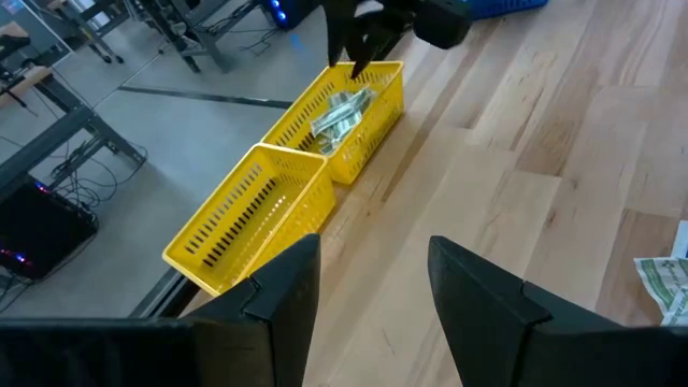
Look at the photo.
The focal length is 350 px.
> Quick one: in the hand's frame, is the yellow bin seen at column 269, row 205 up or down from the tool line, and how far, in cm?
8.9 down
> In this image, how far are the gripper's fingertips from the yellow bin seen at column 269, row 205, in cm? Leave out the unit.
30.0
